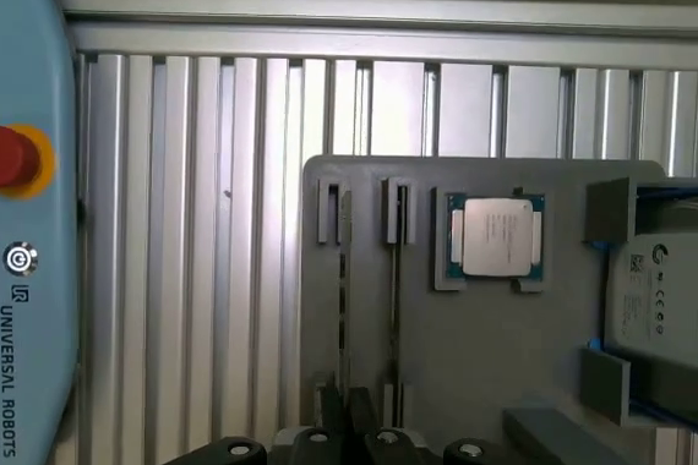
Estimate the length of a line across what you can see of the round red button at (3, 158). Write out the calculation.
Real size: about 2.8 cm
Opposite edges: (3, 126), (3, 186)
Apparent size = 186 - 126 = 60 px
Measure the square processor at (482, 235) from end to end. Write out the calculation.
Real size: about 5.1 cm
Opposite edges: (449, 235), (542, 237)
Apparent size = sqrt((542 - 449)^2 + (237 - 235)^2) = 93 px
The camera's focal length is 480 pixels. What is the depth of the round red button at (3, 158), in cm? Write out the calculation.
Distance from the camera = focal length * real size / apparent size = 480 * 2.8 / 60 = 22.4 cm
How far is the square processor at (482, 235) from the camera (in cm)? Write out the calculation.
Distance from the camera = focal length * real size / apparent size = 480 * 5.1 / 93 = 26.3 cm
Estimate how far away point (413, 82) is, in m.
0.28
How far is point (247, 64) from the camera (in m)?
0.28
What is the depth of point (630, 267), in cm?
24.5
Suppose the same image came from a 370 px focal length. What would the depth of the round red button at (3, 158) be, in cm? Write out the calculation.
Distance from the camera = focal length * real size / apparent size = 370 * 2.8 / 60 = 17.3 cm
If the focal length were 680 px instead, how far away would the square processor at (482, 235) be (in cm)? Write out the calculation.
Distance from the camera = focal length * real size / apparent size = 680 * 5.1 / 93 = 37.3 cm
